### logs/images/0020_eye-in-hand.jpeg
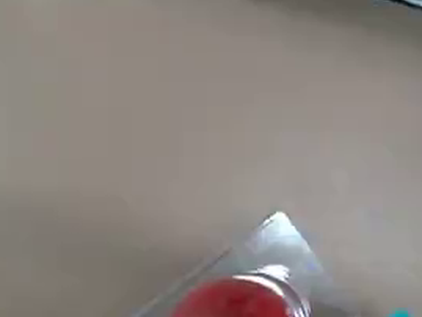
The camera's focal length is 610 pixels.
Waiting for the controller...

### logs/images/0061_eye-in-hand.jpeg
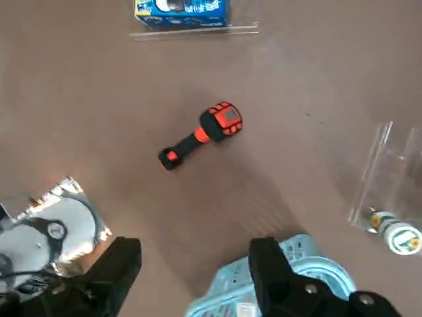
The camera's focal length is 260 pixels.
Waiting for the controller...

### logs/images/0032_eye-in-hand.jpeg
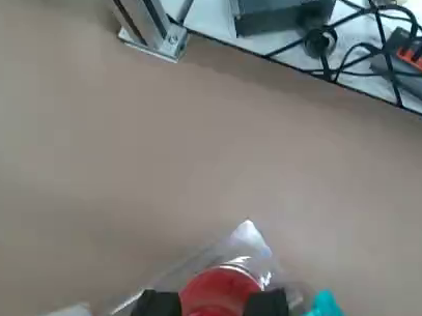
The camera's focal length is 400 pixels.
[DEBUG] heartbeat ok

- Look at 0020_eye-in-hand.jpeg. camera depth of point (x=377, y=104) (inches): 18.8
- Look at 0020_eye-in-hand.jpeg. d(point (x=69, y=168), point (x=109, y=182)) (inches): 1.4
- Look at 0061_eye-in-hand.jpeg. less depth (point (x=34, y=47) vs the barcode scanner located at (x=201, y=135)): barcode scanner located at (x=201, y=135)
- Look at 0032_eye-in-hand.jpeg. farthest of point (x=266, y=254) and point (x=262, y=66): point (x=262, y=66)
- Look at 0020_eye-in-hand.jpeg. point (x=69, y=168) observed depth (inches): 20.2
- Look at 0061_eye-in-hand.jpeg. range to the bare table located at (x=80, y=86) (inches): 25.3
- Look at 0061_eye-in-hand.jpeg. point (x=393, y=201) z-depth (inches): 21.3
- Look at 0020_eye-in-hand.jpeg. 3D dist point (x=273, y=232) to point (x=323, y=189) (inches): 6.2
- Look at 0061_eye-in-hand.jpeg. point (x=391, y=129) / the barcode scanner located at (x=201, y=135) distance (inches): 15.3
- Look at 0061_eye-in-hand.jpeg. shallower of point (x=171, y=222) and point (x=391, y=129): point (x=391, y=129)
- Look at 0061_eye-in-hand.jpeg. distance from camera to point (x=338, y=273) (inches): 16.0
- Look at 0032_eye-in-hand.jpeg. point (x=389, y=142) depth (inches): 18.3
